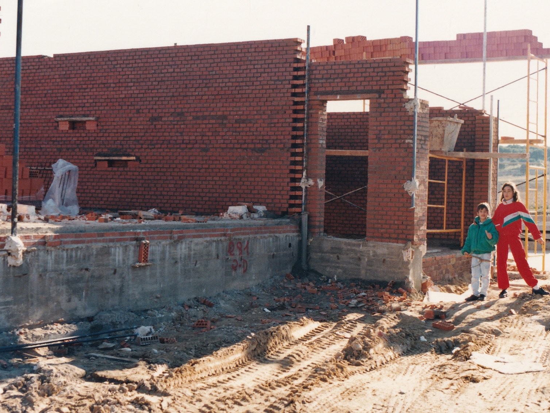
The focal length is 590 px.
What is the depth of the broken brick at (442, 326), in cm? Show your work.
Edges: (432, 323), (454, 328)
True size ≈ 27.9 cm
Size in the image = √((454 − 432)² + (328 − 323)²) = 23 px
Depth = focal length × true size ÷ size in the image = 590 × 27.9 ÷ 23 = 715.7 cm
